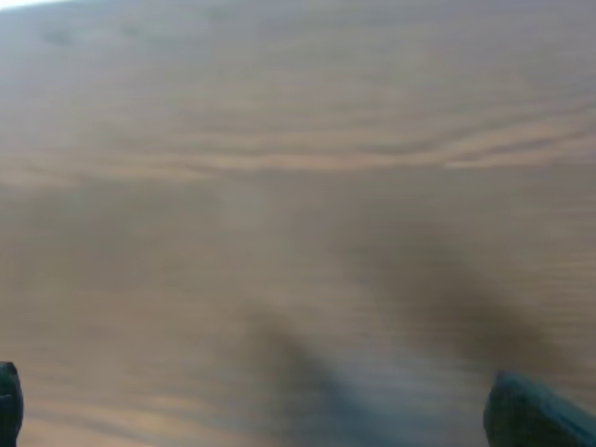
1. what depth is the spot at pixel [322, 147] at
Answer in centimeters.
It's about 33.3 cm away.
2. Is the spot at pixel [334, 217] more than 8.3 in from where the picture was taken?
yes
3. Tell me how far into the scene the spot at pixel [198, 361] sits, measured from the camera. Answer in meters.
Around 0.235 m.
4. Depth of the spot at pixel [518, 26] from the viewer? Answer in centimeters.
About 40.9 cm from the camera.
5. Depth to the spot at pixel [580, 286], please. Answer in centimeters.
Its depth is about 24.6 cm.
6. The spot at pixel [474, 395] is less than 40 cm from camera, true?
yes
